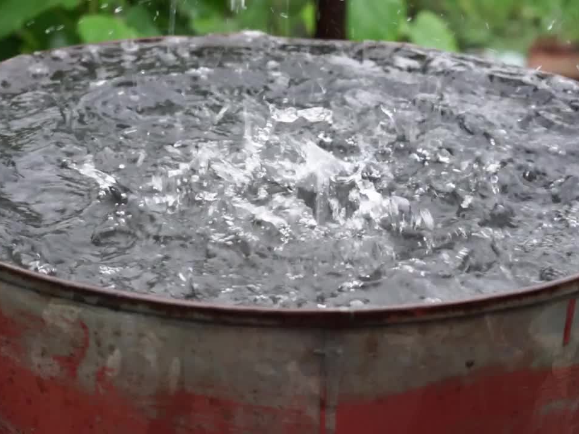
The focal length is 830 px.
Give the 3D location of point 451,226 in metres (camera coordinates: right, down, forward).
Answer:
(0.28, 0.02, 1.43)

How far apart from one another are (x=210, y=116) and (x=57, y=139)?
37 cm

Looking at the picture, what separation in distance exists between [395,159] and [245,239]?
1.62 feet

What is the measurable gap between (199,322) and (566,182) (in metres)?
0.91

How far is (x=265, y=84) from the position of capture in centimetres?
213

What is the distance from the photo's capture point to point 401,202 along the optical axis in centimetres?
152

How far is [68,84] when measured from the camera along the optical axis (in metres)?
2.09

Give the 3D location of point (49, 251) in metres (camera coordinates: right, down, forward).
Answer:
(-0.38, 0.05, 1.29)

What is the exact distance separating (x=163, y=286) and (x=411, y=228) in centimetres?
46

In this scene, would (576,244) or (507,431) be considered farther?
(576,244)

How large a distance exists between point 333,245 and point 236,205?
0.75 ft

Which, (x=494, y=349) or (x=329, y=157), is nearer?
(x=494, y=349)

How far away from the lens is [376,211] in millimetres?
1500

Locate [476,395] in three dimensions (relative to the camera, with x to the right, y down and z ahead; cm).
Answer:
(24, 23, 106)

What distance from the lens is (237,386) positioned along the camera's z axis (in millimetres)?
1016

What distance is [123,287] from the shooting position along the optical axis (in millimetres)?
1201

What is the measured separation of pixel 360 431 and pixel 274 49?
156 cm

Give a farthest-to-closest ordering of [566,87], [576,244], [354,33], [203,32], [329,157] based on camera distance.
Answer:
1. [203,32]
2. [354,33]
3. [566,87]
4. [329,157]
5. [576,244]

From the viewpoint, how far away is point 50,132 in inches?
70.4

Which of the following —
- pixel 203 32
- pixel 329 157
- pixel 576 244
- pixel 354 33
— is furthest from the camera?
pixel 203 32

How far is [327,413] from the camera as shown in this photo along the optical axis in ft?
3.35

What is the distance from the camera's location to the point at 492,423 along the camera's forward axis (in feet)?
3.55

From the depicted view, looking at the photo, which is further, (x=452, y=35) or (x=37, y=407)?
(x=452, y=35)
